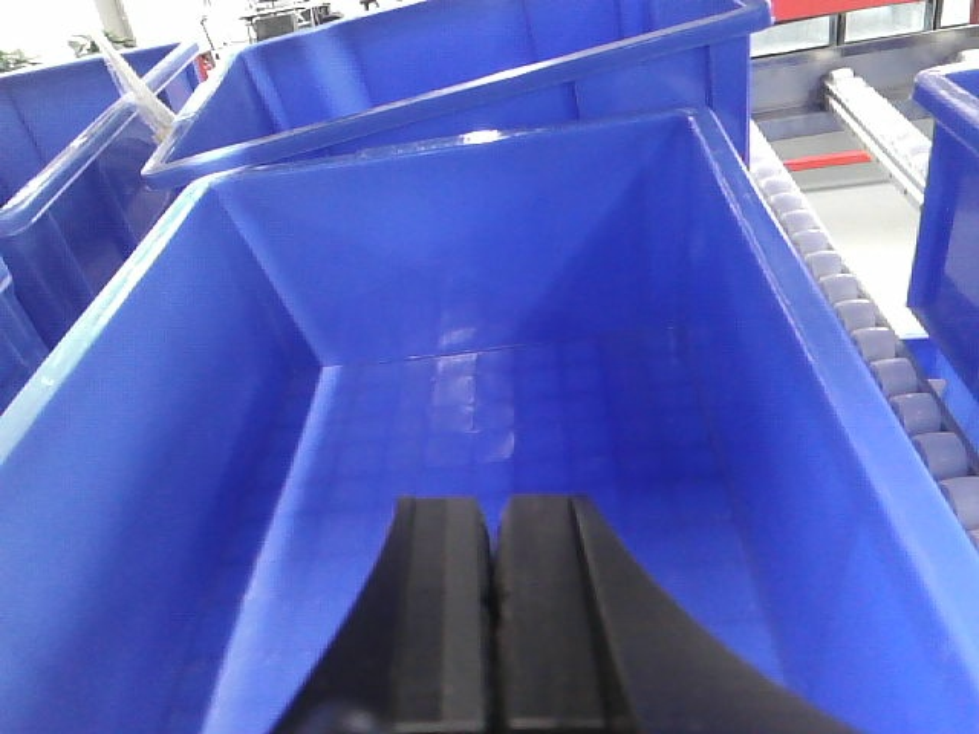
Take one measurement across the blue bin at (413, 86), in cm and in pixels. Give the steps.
True span ≈ 51.6 cm
Opposite edges: (190, 100), (747, 66)
Span in pixels = √((747 - 190)² + (100 - 66)²) = 558 px
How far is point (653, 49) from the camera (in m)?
0.580
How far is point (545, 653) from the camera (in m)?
0.079
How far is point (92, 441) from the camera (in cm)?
38.1
